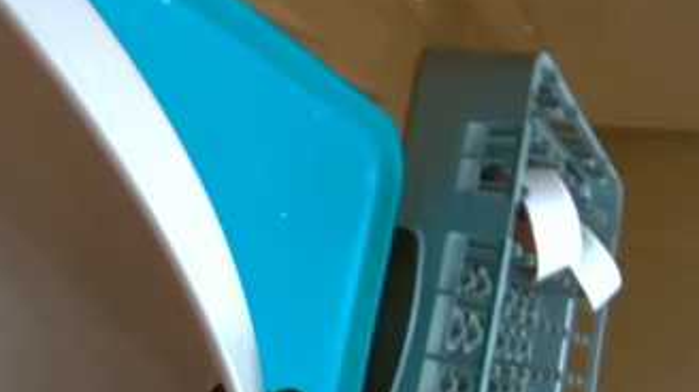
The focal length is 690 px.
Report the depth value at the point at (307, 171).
~0.482 m.

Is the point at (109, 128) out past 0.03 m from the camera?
Yes.

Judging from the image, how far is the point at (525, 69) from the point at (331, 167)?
~0.199 m.

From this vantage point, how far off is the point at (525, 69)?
~0.594 m.

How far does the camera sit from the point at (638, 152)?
~1.204 m.

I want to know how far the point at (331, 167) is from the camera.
~0.508 m.

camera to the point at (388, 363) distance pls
~0.584 m.

